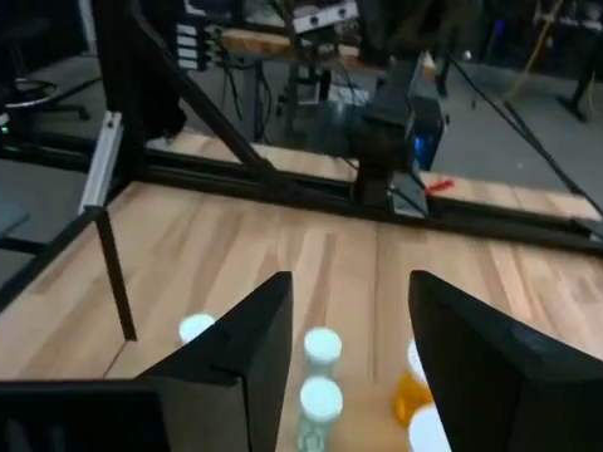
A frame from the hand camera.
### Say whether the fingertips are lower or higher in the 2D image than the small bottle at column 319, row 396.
Higher

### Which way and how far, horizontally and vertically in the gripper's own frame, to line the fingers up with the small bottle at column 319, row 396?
Left by 1.1 centimetres; down by 13.3 centimetres

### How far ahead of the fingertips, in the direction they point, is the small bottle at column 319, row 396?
Around 10.3 centimetres

